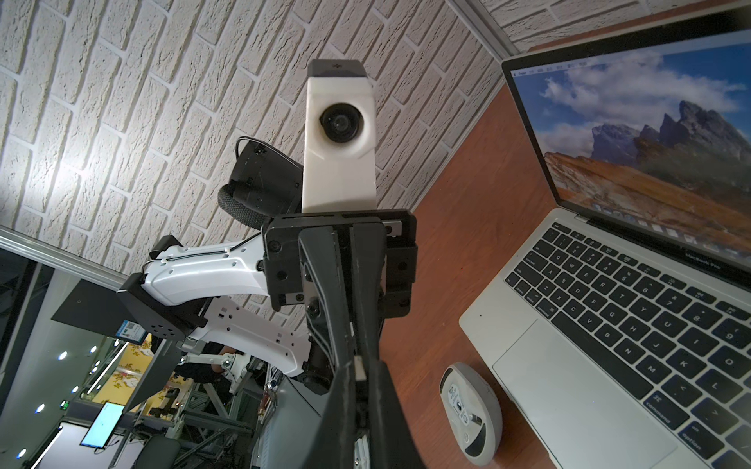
(1) Quick one: fingertip distance to the light-grey mouse?
Solution: 28.1 cm
